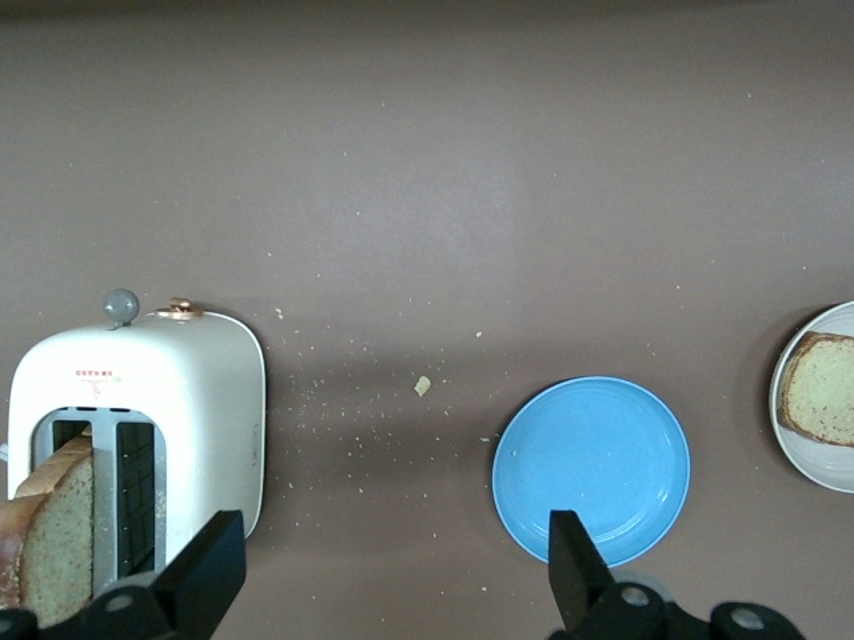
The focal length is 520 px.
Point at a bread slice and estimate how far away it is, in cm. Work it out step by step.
Position in the image: (817, 386)
Edges: (815, 332), (815, 439)
Apparent size = 439 - 332 = 107 px
True size ≈ 10.8 cm
Distance from the camera = focal length * true size / apparent size = 520 * 10.8 / 107 = 52.5 cm
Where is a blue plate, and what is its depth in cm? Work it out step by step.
Position in the image: (594, 447)
Edges: (494, 462), (689, 478)
Apparent size = sqrt((689 - 494)^2 + (478 - 462)^2) = 196 px
True size ≈ 19.7 cm
Distance from the camera = focal length * true size / apparent size = 520 * 19.7 / 196 = 52.3 cm
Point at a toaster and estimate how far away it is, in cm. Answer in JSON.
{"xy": [164, 387], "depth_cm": 34.3}
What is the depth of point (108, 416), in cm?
34.6
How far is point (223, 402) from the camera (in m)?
0.391
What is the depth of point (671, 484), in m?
0.522
